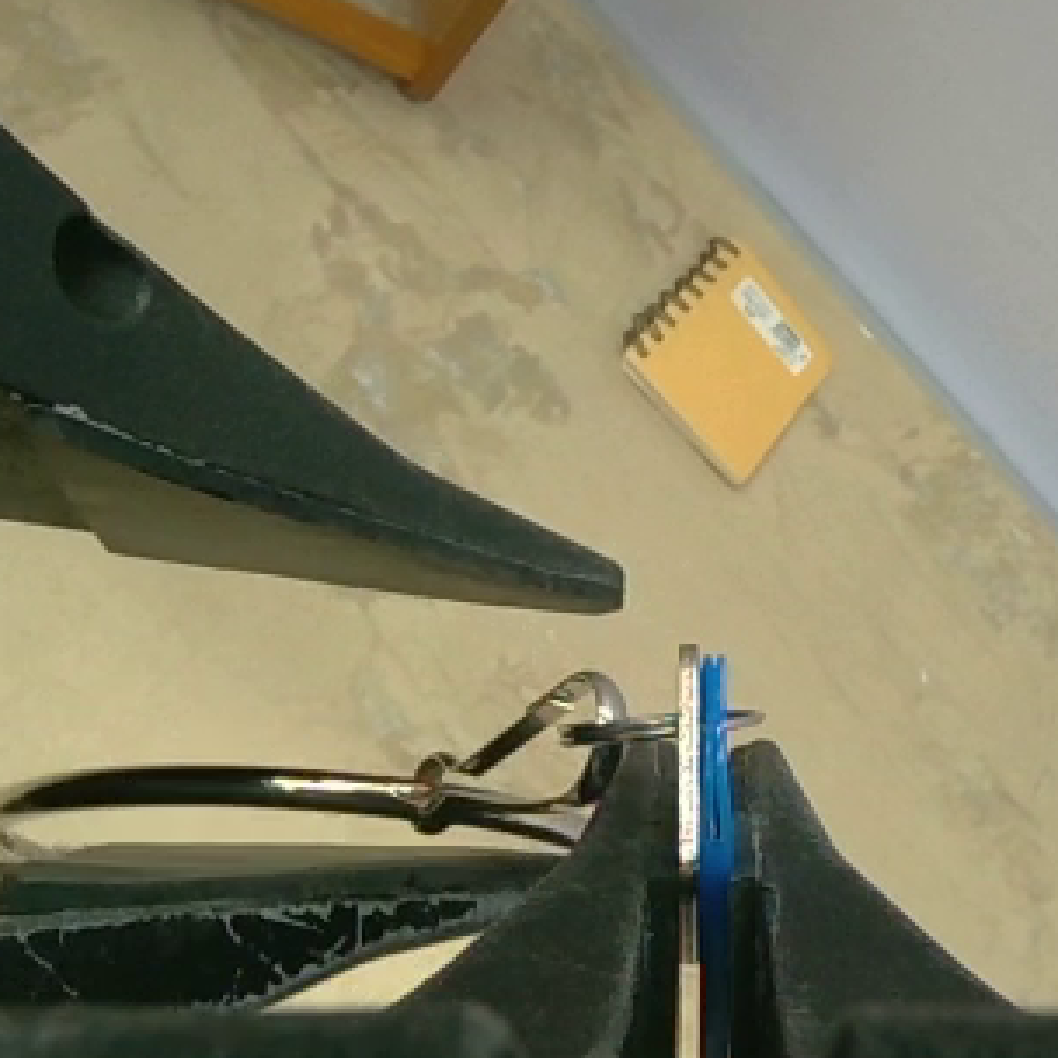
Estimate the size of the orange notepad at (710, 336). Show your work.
Actual span ≈ 8.4 cm
Edges: (665, 289), (790, 420)
Span in pixels = √((790 − 665)² + (420 − 289)²) = 181 px
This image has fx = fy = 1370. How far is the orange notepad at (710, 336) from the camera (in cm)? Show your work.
Depth = focal length × actual span / span in pixels = 1370 × 8.4 / 181 = 63.6 cm
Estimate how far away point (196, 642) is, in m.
0.465
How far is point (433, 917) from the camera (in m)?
0.133
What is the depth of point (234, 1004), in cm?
11.6
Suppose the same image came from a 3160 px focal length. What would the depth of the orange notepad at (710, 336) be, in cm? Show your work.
Depth = focal length × actual span / span in pixels = 3160 × 8.4 / 181 = 146.7 cm
